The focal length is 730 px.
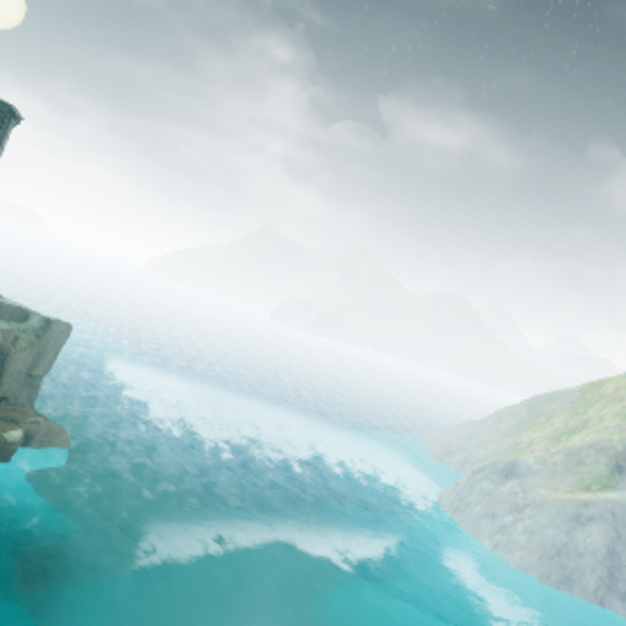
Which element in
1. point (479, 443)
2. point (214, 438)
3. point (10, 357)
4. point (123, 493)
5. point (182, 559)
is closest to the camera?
point (10, 357)

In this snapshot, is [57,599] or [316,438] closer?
[57,599]

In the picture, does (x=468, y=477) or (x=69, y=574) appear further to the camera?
(x=468, y=477)

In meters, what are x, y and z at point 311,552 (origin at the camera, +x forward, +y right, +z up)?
(49.01, 0.06, -14.11)

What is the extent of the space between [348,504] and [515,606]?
860 inches

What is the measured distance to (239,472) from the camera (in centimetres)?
7345

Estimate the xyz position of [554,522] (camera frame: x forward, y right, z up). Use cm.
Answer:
(4323, 1351, -1108)

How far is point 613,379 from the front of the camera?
230 feet

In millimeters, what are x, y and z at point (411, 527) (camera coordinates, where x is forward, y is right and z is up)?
(50816, 6522, -13209)

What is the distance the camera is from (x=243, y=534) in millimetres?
49869

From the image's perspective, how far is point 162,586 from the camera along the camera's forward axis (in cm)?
4199

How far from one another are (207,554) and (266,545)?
374 centimetres

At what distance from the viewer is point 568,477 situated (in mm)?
48347

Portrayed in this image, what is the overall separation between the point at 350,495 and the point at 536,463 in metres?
19.6

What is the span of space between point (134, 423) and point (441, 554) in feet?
143

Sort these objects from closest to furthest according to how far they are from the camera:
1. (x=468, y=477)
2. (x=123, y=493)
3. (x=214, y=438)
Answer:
(x=468, y=477), (x=123, y=493), (x=214, y=438)

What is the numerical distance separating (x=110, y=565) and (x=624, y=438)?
32.9 meters

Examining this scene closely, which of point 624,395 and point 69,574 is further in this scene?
point 624,395

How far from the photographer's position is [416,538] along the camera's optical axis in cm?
4829

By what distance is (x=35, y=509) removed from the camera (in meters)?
37.8

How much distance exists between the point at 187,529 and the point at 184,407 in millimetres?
35977

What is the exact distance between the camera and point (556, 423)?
67.0 m

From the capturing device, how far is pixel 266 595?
1757 inches
